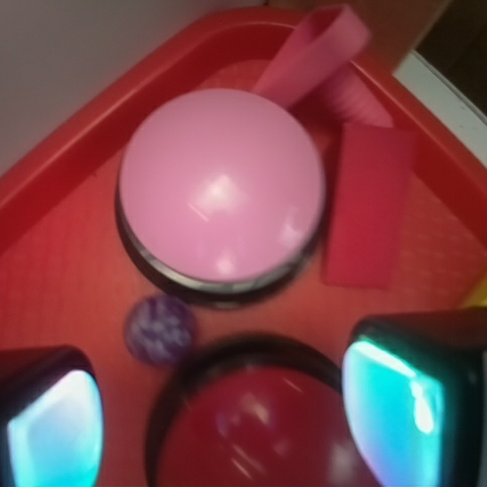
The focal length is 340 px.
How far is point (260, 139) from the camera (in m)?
0.114
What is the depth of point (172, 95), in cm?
15.1
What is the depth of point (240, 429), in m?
0.106
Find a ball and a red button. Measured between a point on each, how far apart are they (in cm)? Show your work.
Ball: at (160, 330), depth ≈ 12.1 cm
Red button: at (252, 426), depth ≈ 10.6 cm
Offset in the image plane ≈ 4.3 cm
Depth offset = 12.1 - 10.6 = 1.5 cm
Distance = sqrt(offset in the image plane^2 + depth offset^2) = sqrt(4.3^2 + 1.5^2) = 4.6 cm
